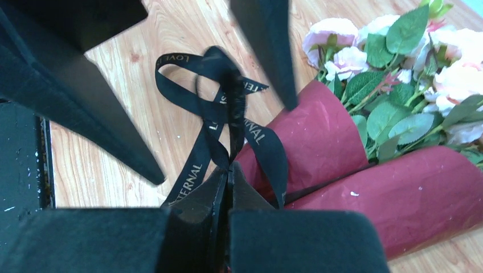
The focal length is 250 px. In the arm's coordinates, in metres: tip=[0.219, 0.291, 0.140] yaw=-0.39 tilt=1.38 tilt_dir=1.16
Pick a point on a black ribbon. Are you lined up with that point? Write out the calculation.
Black ribbon: pixel (257, 132)
Spot straight below the gripper: (222, 211)
Offset right in the image: about 0.026 m
Offset up in the image: about 0.050 m
Image right, in the arm's axes = (cos(yaw), sin(yaw)) = (cos(-0.39), sin(-0.39)) = (0.925, -0.380)
Image up, in the arm's axes = (-sin(yaw), cos(yaw)) = (0.380, 0.925)
Move = offset right * image right + offset up * image up = 0.026 * (0.925, -0.380) + 0.050 * (0.380, 0.925) = (0.043, 0.036) m
Target = tip + move = (0.219, 0.291) + (0.043, 0.036) = (0.262, 0.327) m
Length of the move = sqrt(0.043^2 + 0.036^2) = 0.056 m
Lined up (within 0.02 m)? 0.056 >= 0.02, so no
